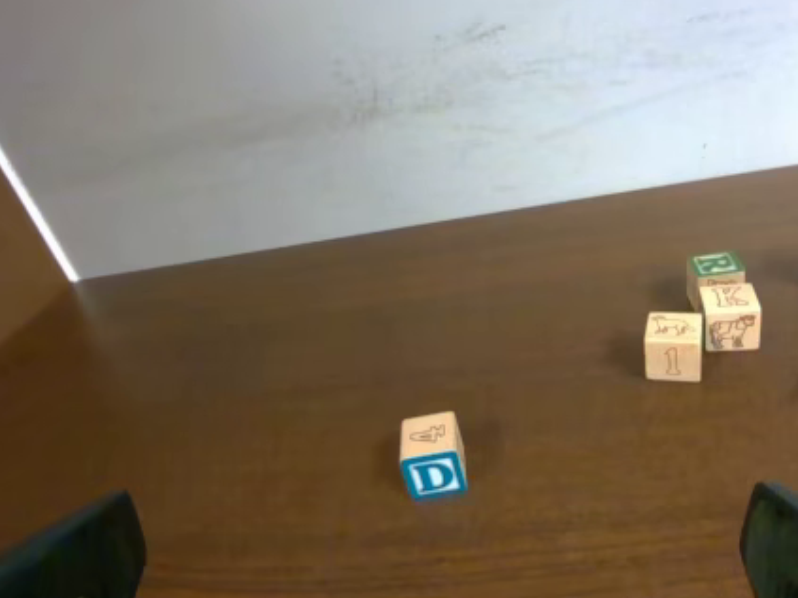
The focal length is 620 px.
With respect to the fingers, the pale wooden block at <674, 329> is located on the right.
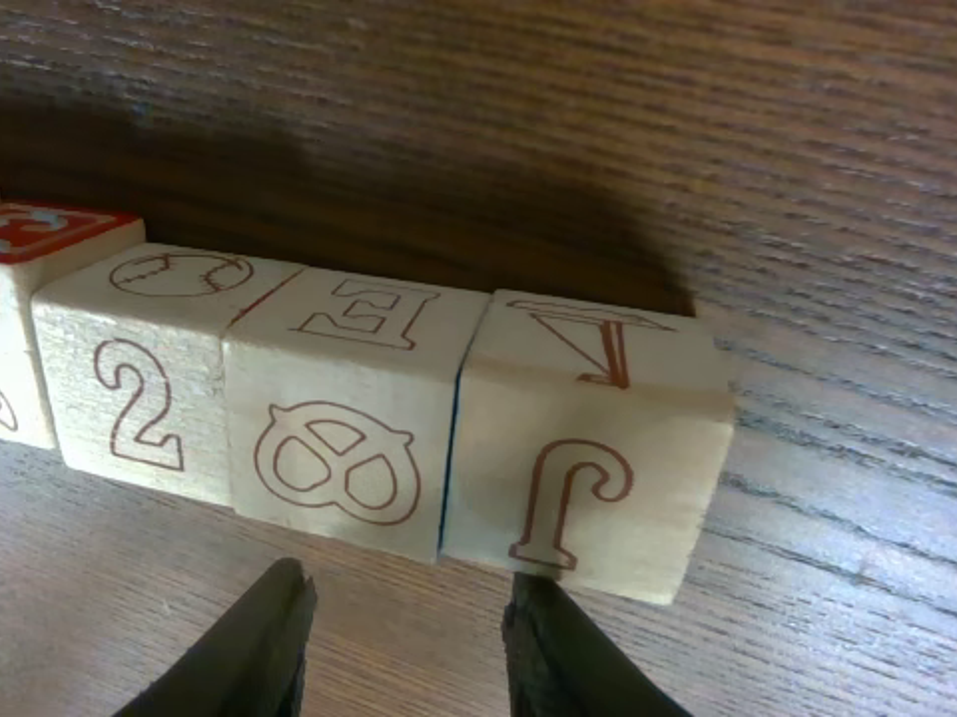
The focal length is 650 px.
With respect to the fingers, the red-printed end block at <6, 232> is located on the left.
